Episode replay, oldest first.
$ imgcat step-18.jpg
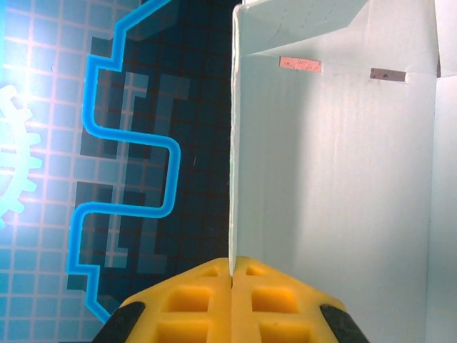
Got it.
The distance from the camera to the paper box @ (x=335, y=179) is 4.9 in.
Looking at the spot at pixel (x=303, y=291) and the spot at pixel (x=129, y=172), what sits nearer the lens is the spot at pixel (x=303, y=291).
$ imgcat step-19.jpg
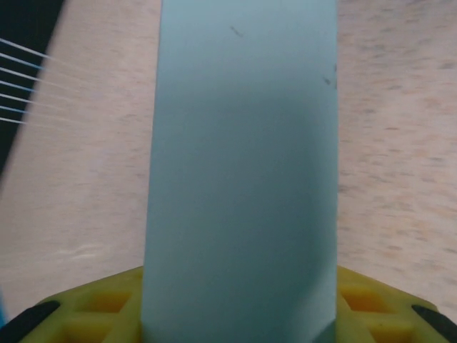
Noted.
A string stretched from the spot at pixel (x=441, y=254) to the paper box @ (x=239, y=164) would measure 5.4 in.
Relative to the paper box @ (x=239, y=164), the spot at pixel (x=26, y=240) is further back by 13.3 in.
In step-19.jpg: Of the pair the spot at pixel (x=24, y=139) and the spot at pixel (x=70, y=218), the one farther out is the spot at pixel (x=24, y=139).
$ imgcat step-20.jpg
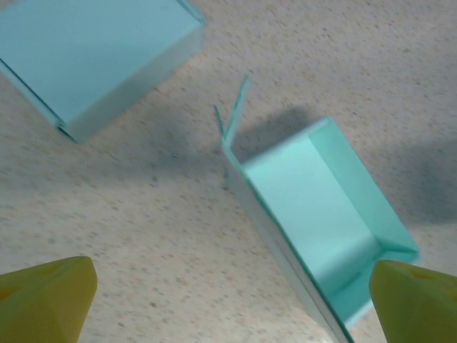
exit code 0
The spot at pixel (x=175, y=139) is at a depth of 10.2 in.
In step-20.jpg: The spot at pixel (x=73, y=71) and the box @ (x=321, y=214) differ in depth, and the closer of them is the spot at pixel (x=73, y=71).
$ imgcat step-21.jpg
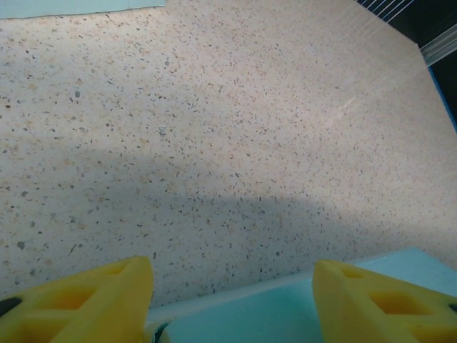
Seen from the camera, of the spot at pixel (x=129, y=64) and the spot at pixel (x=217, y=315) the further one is the spot at pixel (x=129, y=64).
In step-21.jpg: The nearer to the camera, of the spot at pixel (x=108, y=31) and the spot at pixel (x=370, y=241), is the spot at pixel (x=108, y=31).
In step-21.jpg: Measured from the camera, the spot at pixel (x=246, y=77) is 11.7 in away.
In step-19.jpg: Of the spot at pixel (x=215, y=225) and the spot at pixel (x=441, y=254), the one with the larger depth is the spot at pixel (x=441, y=254).
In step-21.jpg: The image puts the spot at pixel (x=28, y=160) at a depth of 6.5 in.
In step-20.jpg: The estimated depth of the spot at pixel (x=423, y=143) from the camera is 12.3 in.
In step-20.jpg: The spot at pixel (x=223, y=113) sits 10.8 in from the camera.
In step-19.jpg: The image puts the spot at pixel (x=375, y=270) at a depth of 6.0 in.
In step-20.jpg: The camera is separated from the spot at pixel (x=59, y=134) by 9.5 in.
